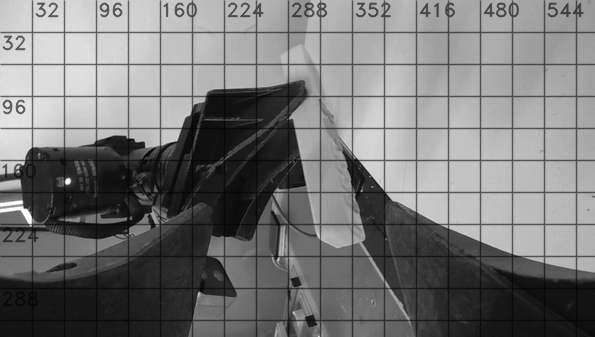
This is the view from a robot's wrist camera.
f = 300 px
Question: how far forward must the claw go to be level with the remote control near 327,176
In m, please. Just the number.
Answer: 0.02

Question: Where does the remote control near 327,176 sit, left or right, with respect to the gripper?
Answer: right

